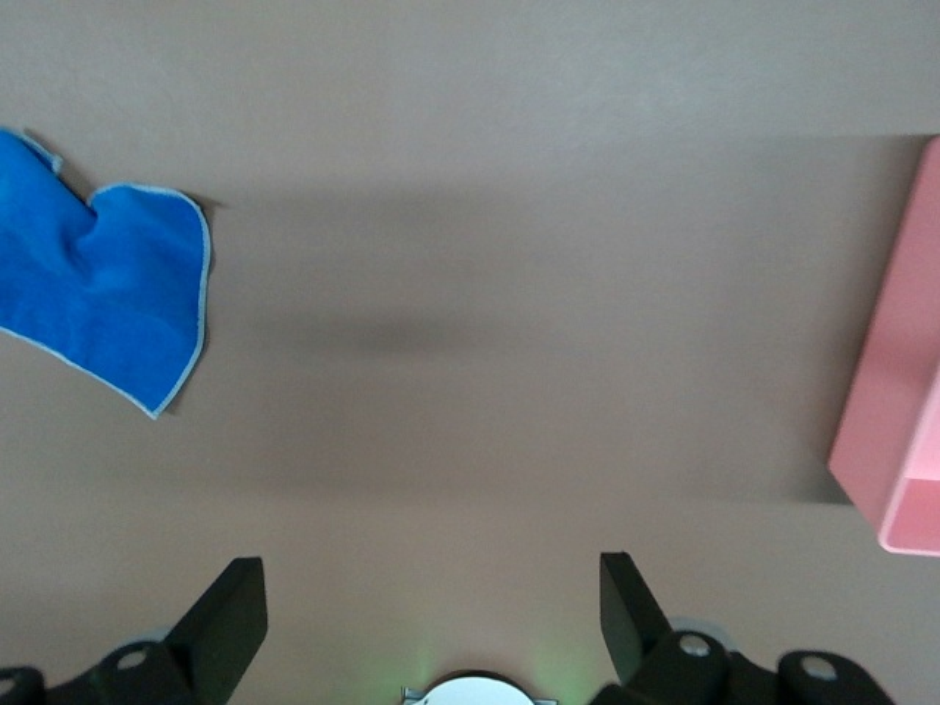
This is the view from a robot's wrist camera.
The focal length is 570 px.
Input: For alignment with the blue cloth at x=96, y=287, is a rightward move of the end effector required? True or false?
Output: false
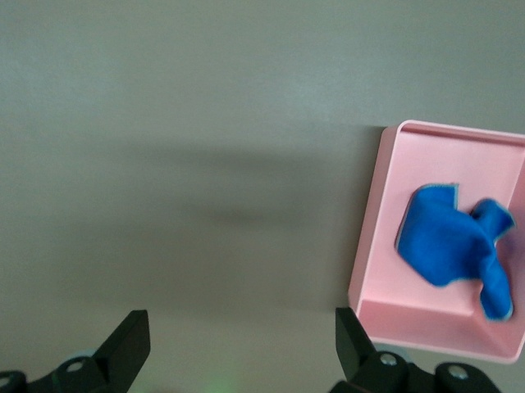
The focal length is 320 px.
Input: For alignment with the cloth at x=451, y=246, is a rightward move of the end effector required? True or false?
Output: true
